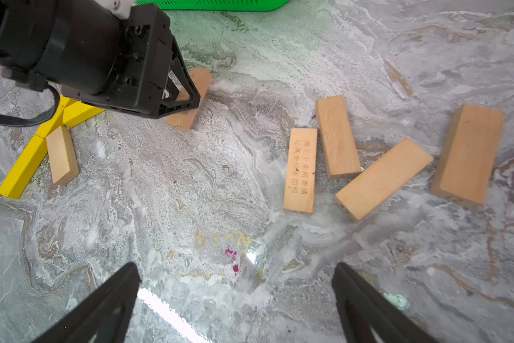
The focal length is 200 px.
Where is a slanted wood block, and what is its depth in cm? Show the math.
Position in the image: (301, 165)
Edges: (298, 211), (303, 128)
Span in the image = √((303 - 298)² + (211 - 128)²) = 83 px
Actual span ≈ 7.4 cm
Distance = focal length × actual span / span in the image = 200 × 7.4 / 83 = 17.8 cm
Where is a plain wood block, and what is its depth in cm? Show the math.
Position in the image: (393, 170)
Edges: (344, 209), (421, 147)
Span in the image = √((421 - 344)² + (209 - 147)²) = 99 px
Actual span ≈ 7.7 cm
Distance = focal length × actual span / span in the image = 200 × 7.7 / 99 = 15.6 cm
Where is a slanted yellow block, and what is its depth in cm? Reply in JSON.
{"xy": [11, 189], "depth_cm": 29.1}
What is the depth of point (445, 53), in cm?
19.6
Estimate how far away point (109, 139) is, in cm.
29.0
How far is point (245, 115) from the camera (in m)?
0.238
